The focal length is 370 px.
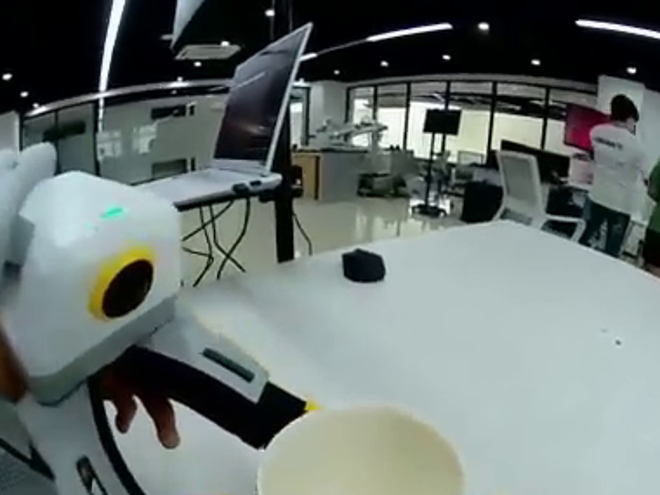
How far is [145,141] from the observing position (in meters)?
4.999

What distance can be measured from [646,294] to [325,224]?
11.059 ft

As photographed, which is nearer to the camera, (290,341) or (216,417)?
(216,417)

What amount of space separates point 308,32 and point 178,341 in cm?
48.1

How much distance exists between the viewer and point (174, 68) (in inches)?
198.42

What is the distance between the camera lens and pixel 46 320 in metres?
0.084

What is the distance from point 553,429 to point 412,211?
454.2 cm

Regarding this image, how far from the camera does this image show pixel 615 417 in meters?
0.254

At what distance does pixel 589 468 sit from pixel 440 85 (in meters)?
6.007

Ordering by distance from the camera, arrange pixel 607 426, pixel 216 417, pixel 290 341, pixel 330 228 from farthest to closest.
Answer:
pixel 330 228
pixel 290 341
pixel 607 426
pixel 216 417

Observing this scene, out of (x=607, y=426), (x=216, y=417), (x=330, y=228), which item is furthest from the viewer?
(x=330, y=228)

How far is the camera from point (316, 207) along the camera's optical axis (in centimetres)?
470.8

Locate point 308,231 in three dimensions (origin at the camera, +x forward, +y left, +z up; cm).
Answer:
(363.4, 21.4, 15.7)

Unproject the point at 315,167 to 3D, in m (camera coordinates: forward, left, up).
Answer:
(4.695, 0.198, 1.045)

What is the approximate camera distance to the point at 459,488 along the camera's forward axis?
92mm

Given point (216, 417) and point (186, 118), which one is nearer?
point (216, 417)

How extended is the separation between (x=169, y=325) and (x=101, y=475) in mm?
76

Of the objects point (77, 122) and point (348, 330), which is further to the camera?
point (77, 122)

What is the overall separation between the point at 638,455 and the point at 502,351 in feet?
0.651

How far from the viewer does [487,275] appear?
0.609m

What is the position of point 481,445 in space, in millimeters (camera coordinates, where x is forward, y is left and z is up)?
(241, -121, -153)

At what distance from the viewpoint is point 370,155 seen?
494.4cm

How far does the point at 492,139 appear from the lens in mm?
4791
